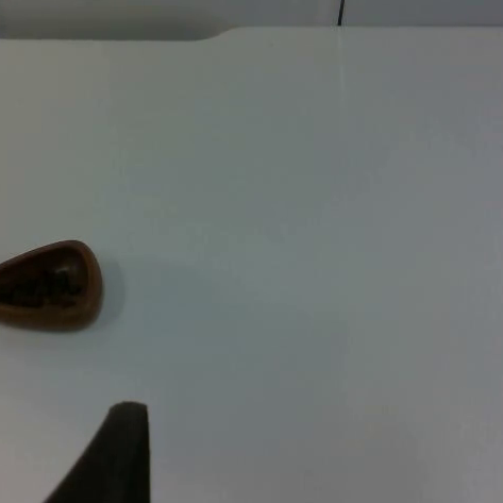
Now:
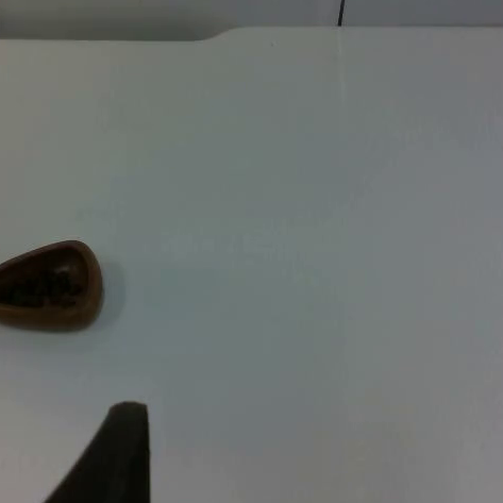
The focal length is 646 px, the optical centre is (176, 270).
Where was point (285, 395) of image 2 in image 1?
[284, 395]
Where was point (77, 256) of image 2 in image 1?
[76, 257]
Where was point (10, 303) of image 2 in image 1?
[9, 303]
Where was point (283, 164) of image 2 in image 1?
[282, 164]
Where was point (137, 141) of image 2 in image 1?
[137, 142]
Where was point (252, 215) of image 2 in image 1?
[252, 215]
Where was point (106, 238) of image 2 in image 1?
[106, 238]
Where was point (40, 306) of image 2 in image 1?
[40, 307]
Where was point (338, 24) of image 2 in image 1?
[338, 24]
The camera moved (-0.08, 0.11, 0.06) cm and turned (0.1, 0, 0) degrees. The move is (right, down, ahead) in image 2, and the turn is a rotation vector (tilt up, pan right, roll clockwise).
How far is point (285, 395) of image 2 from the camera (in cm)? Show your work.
Same point in image 1: (284, 395)
Lens distortion: small
With the camera's turn undone = (284, 395) rotated by (-0.1, 0, 0) degrees = (284, 396)
Disparity in x = 284 − 285 = -1 px, too small to triangulate
Estimated depth ≈ 43.0 cm
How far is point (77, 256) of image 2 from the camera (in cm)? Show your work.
Same point in image 1: (76, 257)
Lens distortion: small
With the camera's turn undone = (76, 257) rotated by (-0.1, 0, 0) degrees = (76, 258)
Disparity in y = 258 − 256 = 2 px, too small to triangulate
Estimated depth ≈ 49.5 cm
